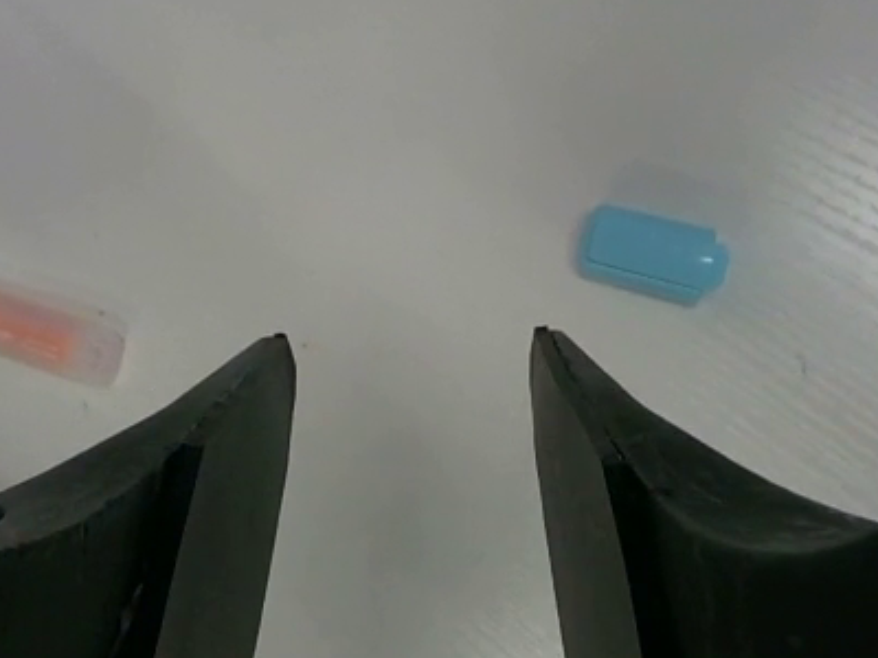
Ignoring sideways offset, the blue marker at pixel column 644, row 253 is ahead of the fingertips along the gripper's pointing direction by 8 cm.
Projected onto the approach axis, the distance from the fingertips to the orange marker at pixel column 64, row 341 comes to 11 cm.
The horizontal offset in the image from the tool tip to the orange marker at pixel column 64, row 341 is 14 cm to the left.
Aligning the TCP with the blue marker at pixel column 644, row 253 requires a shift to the right.
